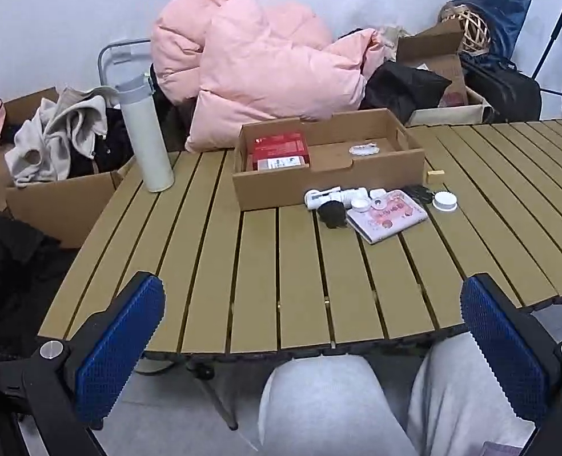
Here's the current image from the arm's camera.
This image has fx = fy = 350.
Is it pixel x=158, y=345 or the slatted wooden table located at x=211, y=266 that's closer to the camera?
pixel x=158, y=345
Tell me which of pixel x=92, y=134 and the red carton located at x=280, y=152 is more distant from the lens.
pixel x=92, y=134
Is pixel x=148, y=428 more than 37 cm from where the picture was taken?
yes
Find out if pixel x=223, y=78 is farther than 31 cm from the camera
yes
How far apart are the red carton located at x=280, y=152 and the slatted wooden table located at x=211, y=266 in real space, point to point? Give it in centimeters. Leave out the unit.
26.2
